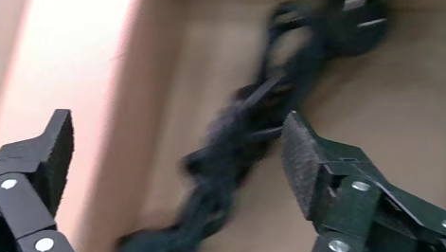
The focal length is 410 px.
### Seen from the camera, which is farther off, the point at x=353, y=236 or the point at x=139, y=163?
The point at x=139, y=163.

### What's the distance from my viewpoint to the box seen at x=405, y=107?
Approximately 23.8 cm.

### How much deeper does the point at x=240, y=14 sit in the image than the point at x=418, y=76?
Approximately 4.0 cm.

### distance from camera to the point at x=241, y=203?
Approximately 25.8 cm.

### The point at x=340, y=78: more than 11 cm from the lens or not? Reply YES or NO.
YES.

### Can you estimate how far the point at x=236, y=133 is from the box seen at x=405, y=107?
Approximately 9.0 cm.

